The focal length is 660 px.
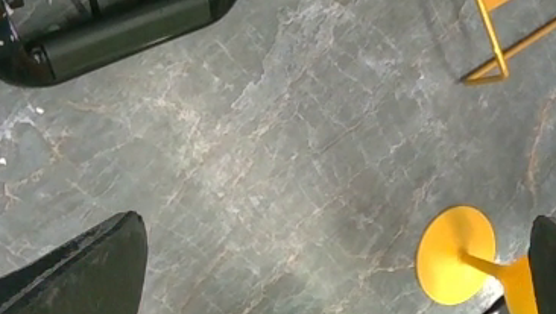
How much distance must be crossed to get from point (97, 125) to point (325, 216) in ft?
0.508

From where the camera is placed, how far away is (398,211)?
45.7 centimetres

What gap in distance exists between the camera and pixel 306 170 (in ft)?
1.385

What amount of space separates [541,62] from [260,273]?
27.4cm

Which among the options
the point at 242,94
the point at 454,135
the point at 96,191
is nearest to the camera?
the point at 96,191

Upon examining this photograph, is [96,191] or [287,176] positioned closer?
[96,191]

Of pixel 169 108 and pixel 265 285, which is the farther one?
pixel 265 285

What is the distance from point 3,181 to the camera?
351mm

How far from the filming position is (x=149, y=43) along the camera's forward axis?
13.93 inches

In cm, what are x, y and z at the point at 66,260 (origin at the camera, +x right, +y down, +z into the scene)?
(-3.6, 1.8, 11.8)

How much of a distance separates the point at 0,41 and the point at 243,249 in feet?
0.596

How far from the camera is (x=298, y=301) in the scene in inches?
17.04

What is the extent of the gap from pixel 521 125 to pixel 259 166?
0.221 metres

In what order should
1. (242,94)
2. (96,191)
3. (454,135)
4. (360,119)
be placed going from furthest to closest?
(454,135)
(360,119)
(242,94)
(96,191)

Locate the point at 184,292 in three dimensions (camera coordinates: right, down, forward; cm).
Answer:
(-5.4, 8.0, 39.9)

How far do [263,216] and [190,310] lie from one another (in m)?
0.071

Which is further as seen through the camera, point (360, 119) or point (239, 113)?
point (360, 119)

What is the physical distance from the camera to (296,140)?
1.366 ft

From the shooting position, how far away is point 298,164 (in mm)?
420

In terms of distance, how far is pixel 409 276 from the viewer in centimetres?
46.8

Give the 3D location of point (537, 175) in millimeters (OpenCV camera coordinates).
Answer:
(208, 15, 509)

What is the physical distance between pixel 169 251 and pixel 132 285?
0.252 meters

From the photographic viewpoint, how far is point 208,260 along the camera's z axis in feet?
1.323
